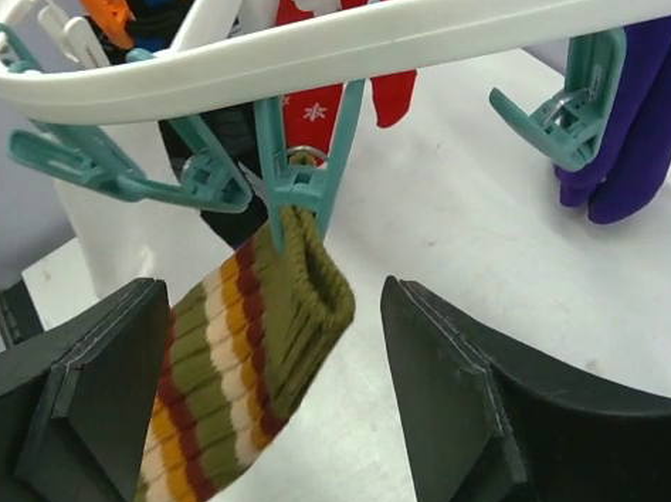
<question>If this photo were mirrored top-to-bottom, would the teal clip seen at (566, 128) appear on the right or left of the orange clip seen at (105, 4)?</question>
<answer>Right</answer>
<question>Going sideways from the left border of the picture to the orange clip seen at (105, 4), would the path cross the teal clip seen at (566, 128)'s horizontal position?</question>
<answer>No</answer>
